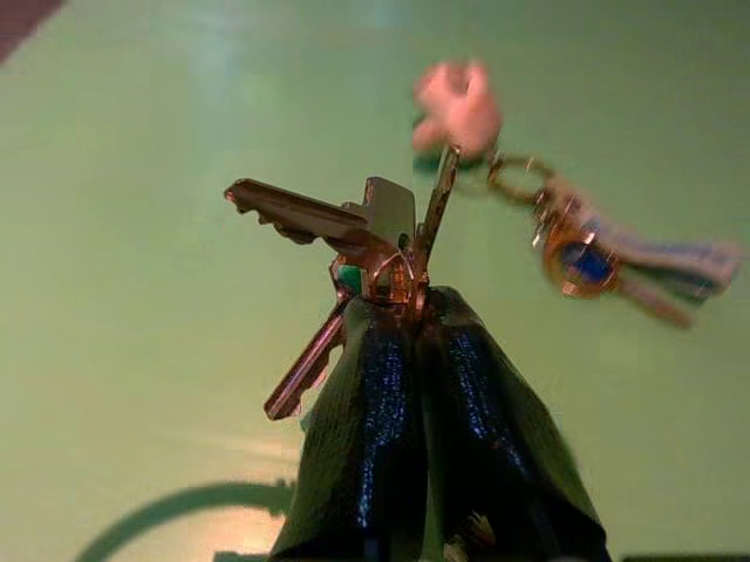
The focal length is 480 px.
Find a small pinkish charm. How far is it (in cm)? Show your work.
Pixel: (454, 96)
Opposite edges: (420, 109), (501, 111)
Apparent span = √((501 - 420)² + (111 - 109)²) = 81 px
Physical span ≈ 3.2 cm
Distance from the camera = focal length · physical span / apparent span = 480 · 3.2 / 81 = 19.0 cm
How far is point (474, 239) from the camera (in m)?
0.17
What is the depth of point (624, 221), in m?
0.18
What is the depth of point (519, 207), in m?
0.18
